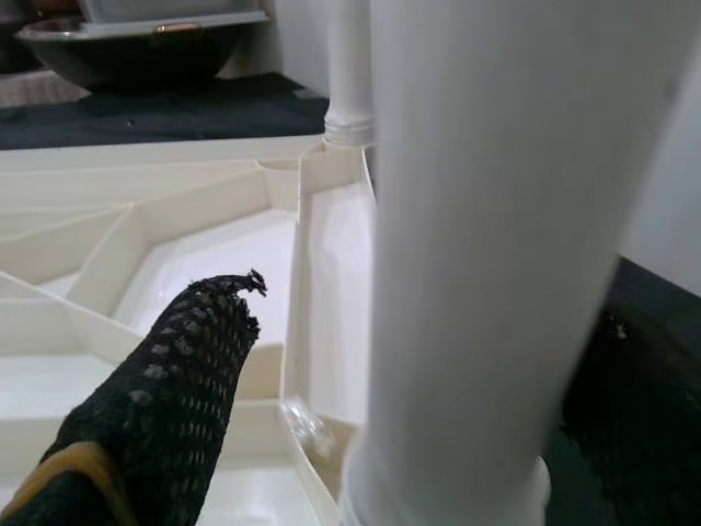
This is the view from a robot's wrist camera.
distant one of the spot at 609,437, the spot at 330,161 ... the spot at 330,161
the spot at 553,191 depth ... 5cm
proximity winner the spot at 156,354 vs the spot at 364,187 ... the spot at 156,354
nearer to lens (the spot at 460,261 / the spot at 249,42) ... the spot at 460,261
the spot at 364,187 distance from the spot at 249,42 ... 58cm
